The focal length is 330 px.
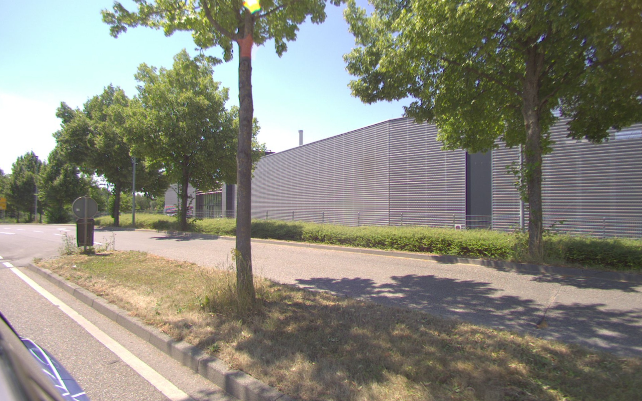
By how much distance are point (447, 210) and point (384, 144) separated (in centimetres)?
617

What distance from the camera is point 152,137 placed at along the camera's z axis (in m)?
15.6

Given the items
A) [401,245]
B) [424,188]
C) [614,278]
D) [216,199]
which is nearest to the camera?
[614,278]

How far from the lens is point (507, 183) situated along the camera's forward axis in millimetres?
18329

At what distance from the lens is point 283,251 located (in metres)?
10.7

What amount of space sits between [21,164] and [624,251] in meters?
61.5

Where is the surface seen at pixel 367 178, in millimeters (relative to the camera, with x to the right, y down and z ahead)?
(3810, -1516, 24757)

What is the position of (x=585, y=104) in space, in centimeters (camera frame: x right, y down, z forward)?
(719, -248, 891)

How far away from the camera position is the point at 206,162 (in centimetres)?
1697

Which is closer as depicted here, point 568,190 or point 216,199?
point 568,190

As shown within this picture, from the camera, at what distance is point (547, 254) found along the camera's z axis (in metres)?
7.29

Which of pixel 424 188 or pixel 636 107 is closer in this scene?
pixel 636 107

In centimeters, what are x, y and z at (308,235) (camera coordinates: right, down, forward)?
(-37, 178, 1695)

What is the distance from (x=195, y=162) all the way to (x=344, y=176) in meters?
12.6

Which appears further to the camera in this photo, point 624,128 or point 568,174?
point 568,174

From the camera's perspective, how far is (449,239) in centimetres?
1246

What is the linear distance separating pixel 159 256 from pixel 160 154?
10.2m

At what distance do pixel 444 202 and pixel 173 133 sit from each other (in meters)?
15.7

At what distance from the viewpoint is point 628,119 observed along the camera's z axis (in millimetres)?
8887

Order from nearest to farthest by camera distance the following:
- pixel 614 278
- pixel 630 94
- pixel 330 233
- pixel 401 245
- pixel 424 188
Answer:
pixel 614 278 → pixel 630 94 → pixel 401 245 → pixel 330 233 → pixel 424 188

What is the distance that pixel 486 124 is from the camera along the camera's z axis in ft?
32.2

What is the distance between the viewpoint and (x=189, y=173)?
18.3 m

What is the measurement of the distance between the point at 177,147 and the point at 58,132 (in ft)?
40.7
